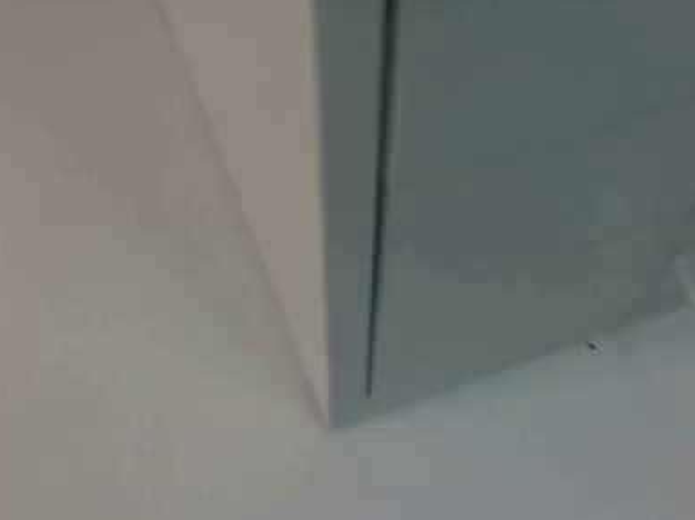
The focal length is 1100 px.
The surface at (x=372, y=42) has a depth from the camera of 223 millimeters.
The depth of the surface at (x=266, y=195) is 384 millimeters.
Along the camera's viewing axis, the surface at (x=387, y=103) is 249 millimeters out.
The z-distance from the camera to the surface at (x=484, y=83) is 255 millimeters.
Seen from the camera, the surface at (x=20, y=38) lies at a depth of 547 millimeters.
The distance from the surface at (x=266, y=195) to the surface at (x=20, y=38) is 225 millimeters.
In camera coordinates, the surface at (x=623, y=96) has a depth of 288 millimeters.
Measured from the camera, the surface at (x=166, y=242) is 492 millimeters away.
